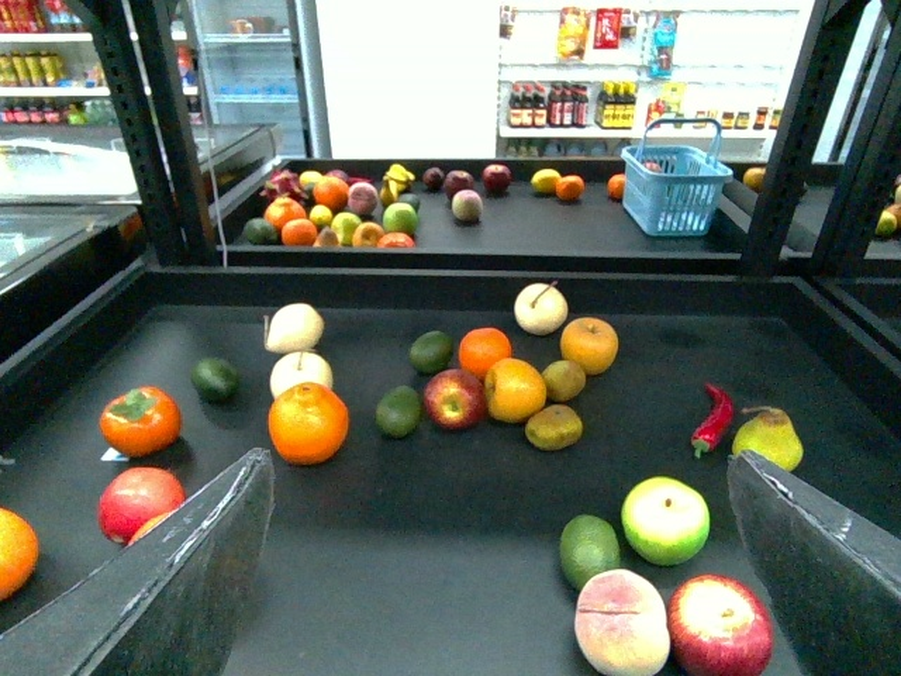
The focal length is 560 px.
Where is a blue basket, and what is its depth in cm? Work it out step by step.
Position in the image: (670, 203)
Edges: (627, 177), (731, 177)
Size in pixels = 731 − 627 = 104 px
Actual size ≈ 26.3 cm
Distance = focal length × actual size / size in pixels = 560 × 26.3 / 104 = 141.6 cm
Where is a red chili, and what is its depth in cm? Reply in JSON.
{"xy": [708, 435], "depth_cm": 70.2}
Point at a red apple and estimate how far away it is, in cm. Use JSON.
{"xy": [142, 493], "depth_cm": 55.5}
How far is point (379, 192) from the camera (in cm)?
183.1
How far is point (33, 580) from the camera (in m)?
0.55
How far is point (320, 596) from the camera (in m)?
0.54
